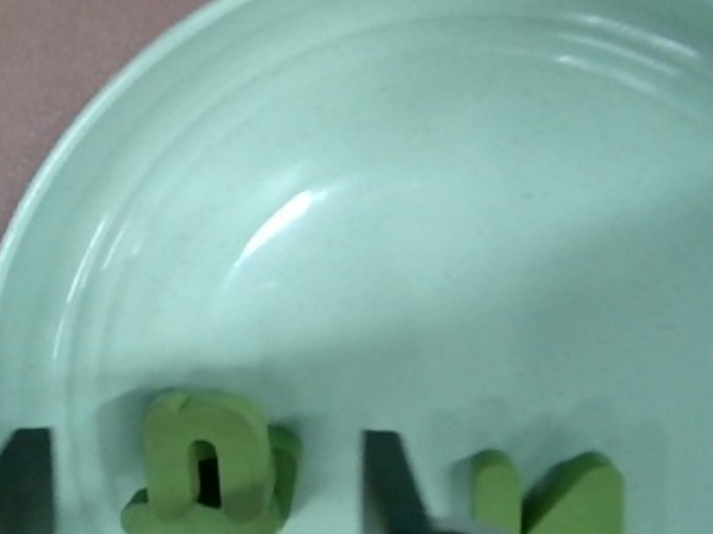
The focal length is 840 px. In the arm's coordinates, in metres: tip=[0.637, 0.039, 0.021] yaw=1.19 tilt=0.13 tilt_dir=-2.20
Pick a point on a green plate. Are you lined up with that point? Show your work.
Green plate: pixel (681, 132)
Where the gripper would land: (206, 494)
Error right in the image ≈ 0.093 m
Error up in the image ≈ 0.071 m
Image right, in the arm's axes = (cos(yaw), sin(yaw)) = (cos(1.19), sin(1.19)) = (0.372, 0.928)
Image up, in the arm's axes = (-sin(yaw), cos(yaw)) = (-0.928, 0.372)
Move = error right × image right + error up × image up = 0.093 × (0.372, 0.928) + 0.071 × (-0.928, 0.372) = (-0.031, 0.113) m
New position = tip + move = (0.637, 0.039) + (-0.031, 0.113) = (0.606, 0.152) m
Distance to move = √((-0.031)² + 0.113²) = 0.117 m
Lined up (within 0.02 m)? 0.117 ≥ 0.02, so no
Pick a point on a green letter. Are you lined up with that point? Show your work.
Green letter: pixel (210, 468)
Where the gripper would land: (206, 494)
Error right in the image ≈ 0.001 m
Error up in the image ≈ 0.004 m
Image right, in the arm's axes = (cos(yaw), sin(yaw)) = (cos(1.19), sin(1.19)) = (0.372, 0.928)
Image up, in the arm's axes = (-sin(yaw), cos(yaw)) = (-0.928, 0.372)
Move = error right × image right + error up × image up = 0.001 × (0.372, 0.928) + 0.004 × (-0.928, 0.372) = (-0.003, 0.002) m
New position = tip + move = (0.637, 0.039) + (-0.003, 0.002) = (0.634, 0.041) m
Distance to move = √((-0.003)² + 0.002²) = 0.004 m
Lined up (within 0.02 m)? 0.004 < 0.02, so yes
